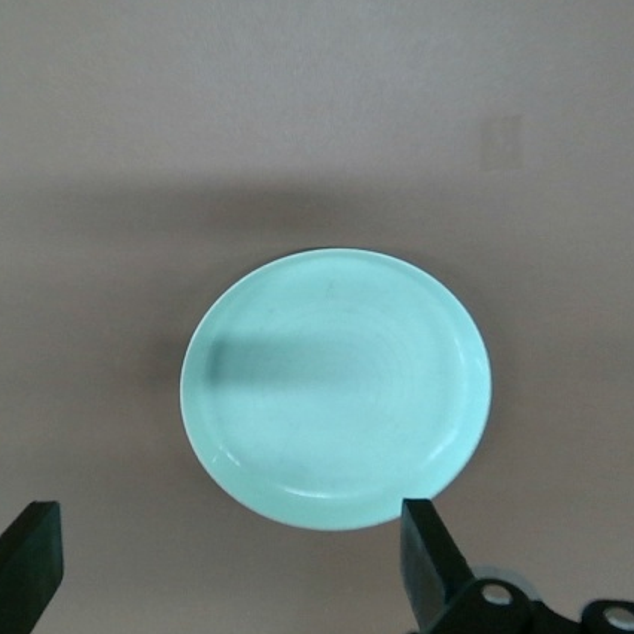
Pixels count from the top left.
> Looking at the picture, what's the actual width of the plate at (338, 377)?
18.6cm or so.
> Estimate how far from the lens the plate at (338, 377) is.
Close to 35.8cm.
